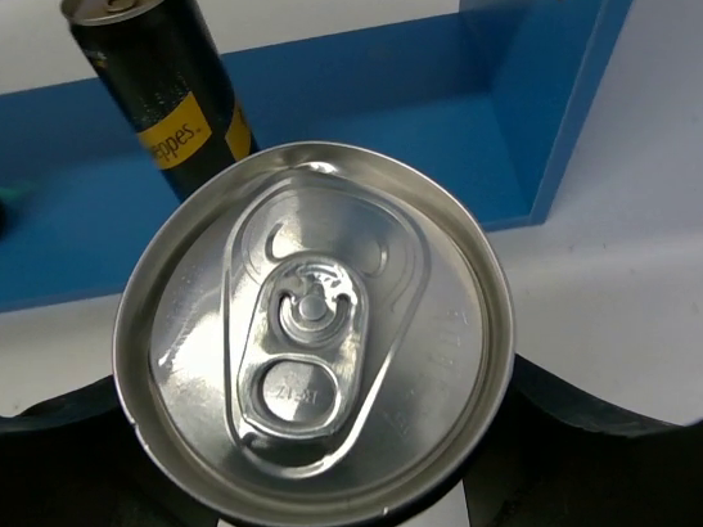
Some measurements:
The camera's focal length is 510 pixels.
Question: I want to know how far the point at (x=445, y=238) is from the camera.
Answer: 89 millimetres

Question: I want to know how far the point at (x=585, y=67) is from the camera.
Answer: 204 millimetres

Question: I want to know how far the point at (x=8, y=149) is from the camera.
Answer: 402 millimetres

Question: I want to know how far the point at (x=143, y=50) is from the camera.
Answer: 219 millimetres

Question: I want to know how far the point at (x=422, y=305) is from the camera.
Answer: 85 millimetres

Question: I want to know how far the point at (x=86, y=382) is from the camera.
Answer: 311 millimetres

